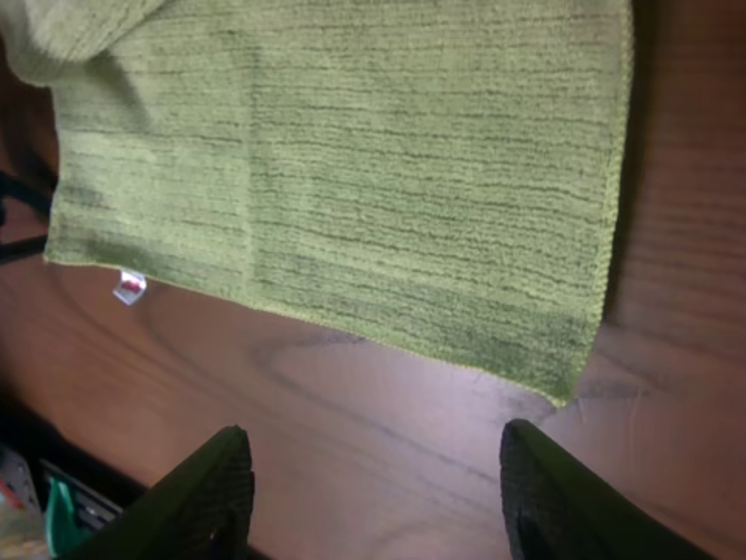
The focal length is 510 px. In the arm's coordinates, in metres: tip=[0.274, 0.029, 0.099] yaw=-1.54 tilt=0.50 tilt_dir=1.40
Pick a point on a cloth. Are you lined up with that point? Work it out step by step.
Cloth: pixel (342, 157)
Spot straight below the gripper: (510, 283)
Gap right in the image ≈ -0.074 m
Gap up in the image ≈ 0.042 m
Image right, in the arm's axes = (cos(yaw), sin(yaw)) = (cos(-1.54), sin(-1.54)) = (0.031, -1.000)
Image up, in the arm's axes = (-sin(yaw), cos(yaw)) = (1.000, 0.031)
Move = gap right × image right + gap up × image up = -0.074 × (0.031, -1.000) + 0.042 × (1.000, 0.031) = (0.040, 0.075) m
New position = tip + move = (0.274, 0.029) + (0.040, 0.075) = (0.314, 0.104) m
Distance to move = √(0.040² + 0.075²) = 0.085 m
Lined up (within 0.02 m)? 0.085 ≥ 0.02, so no
